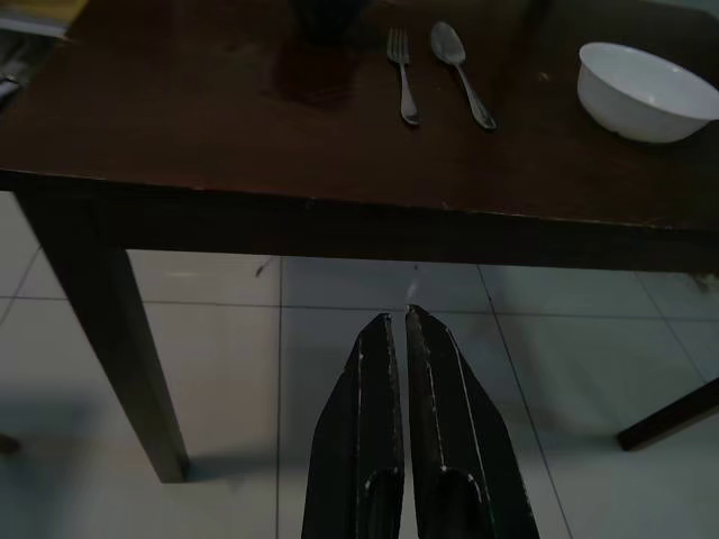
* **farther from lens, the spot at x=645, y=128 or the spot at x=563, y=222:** The spot at x=645, y=128.
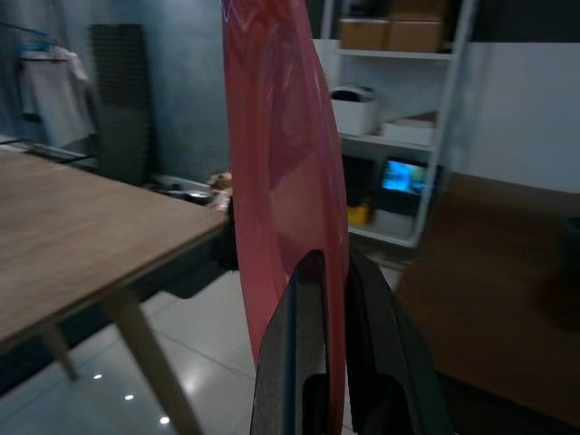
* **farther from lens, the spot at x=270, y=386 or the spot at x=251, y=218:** The spot at x=251, y=218.
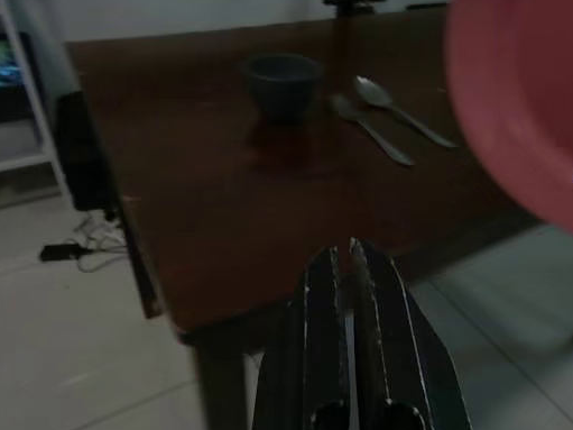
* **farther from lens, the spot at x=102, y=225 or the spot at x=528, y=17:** The spot at x=102, y=225.
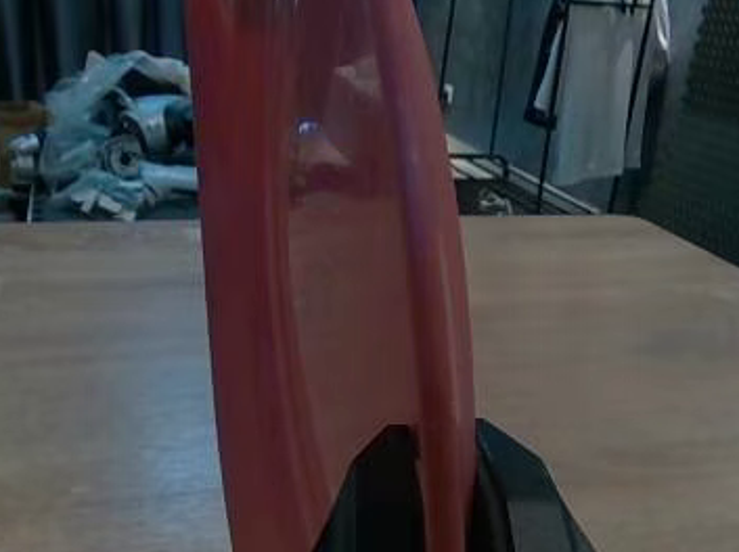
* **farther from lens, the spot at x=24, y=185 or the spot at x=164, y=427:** The spot at x=24, y=185.
